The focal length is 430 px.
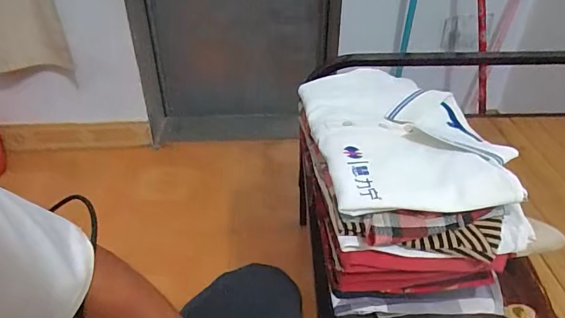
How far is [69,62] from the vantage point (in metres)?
1.378

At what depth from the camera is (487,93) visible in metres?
1.406

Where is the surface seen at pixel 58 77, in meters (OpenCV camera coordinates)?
(-0.747, -0.271, 1.419)

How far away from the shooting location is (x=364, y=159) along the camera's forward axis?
49.6cm

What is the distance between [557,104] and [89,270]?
148.2 cm

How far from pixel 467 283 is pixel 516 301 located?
0.120 m

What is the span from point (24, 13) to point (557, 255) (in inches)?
58.20

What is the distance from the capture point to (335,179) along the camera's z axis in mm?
484

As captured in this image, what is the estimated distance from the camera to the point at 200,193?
145.5 cm

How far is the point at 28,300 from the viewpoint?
308 mm

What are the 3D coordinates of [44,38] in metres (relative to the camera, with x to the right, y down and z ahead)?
(-0.743, -0.377, 1.328)

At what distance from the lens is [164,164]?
5.009 feet

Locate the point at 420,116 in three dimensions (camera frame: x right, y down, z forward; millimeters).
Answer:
(196, -60, 603)

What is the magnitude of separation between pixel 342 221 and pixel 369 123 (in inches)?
6.14

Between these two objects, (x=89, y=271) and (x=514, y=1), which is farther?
(x=514, y=1)

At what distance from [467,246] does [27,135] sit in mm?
1660

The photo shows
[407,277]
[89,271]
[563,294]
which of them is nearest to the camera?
[89,271]

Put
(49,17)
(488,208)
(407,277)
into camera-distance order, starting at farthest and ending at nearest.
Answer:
(49,17)
(407,277)
(488,208)

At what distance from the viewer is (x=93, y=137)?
161.7 centimetres

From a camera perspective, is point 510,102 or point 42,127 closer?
point 510,102

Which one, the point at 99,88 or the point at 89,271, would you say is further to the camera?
the point at 99,88

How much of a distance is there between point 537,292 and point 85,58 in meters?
1.472

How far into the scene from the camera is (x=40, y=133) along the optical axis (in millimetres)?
1620
